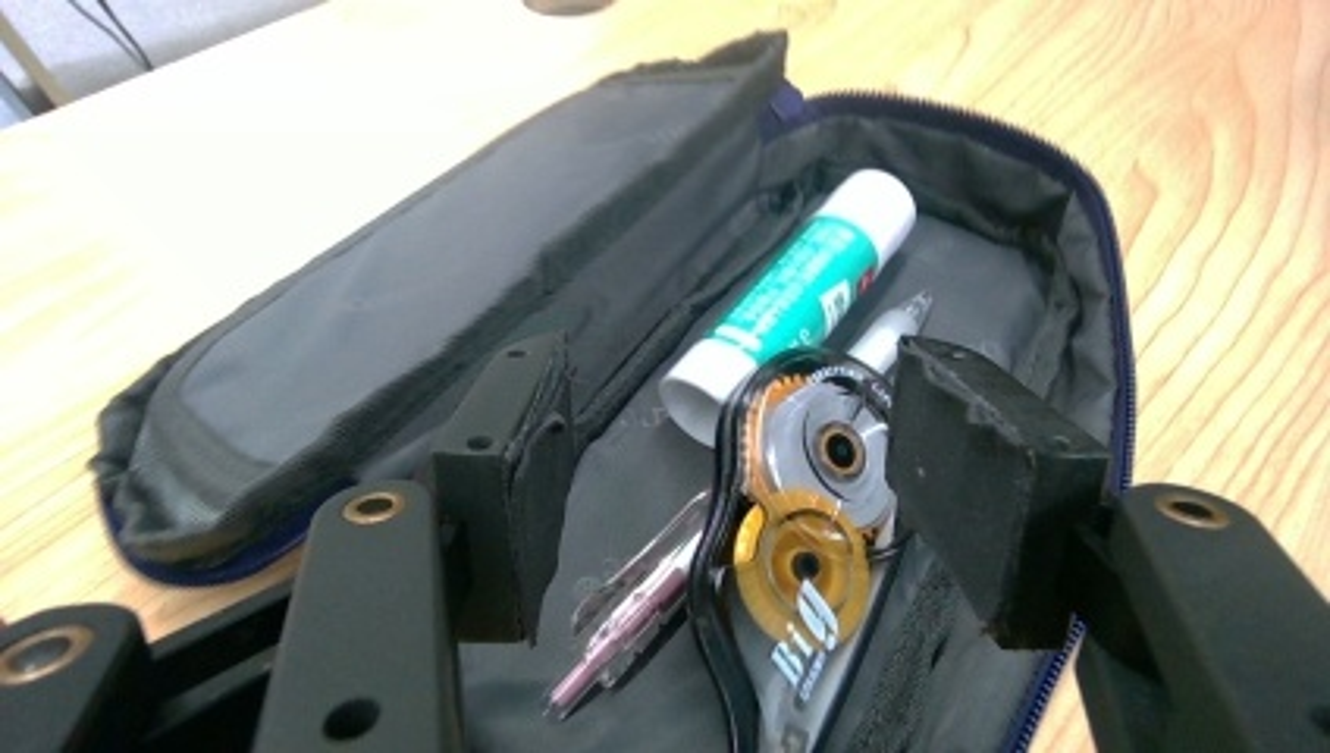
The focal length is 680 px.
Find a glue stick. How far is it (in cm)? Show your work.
Position in the image: (792, 305)
Opposite edges: (759, 276), (824, 335)
Apparent size = sqrt((824 - 759)**2 + (335 - 276)**2) = 88 px
Real size ~ 2.3 cm
Distance = focal length * real size / apparent size = 680 * 2.3 / 88 = 17.8 cm
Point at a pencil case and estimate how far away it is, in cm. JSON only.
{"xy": [597, 230], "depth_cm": 17.2}
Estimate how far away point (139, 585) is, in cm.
16.3
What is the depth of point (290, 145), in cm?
26.7
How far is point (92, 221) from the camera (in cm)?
24.2
